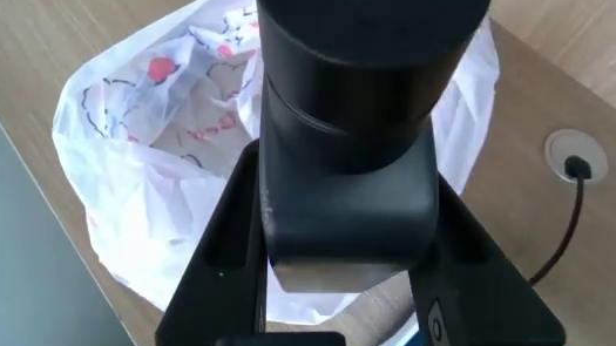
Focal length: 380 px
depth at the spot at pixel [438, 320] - 8.4 centimeters
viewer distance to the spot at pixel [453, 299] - 7.8 centimeters
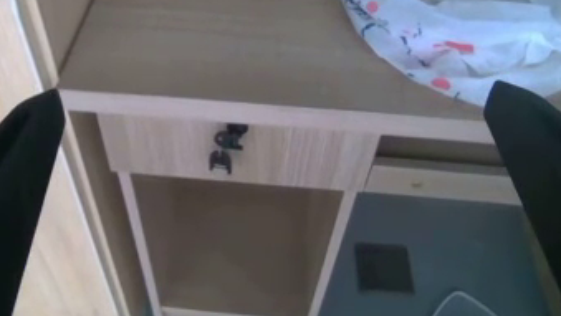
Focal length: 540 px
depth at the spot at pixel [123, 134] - 55.1 centimeters
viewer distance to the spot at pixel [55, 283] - 79.8 centimeters
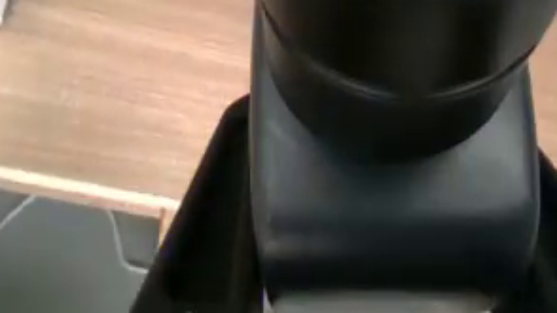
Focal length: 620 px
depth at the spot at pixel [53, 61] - 49.6 centimeters
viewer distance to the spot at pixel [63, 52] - 50.0 centimeters
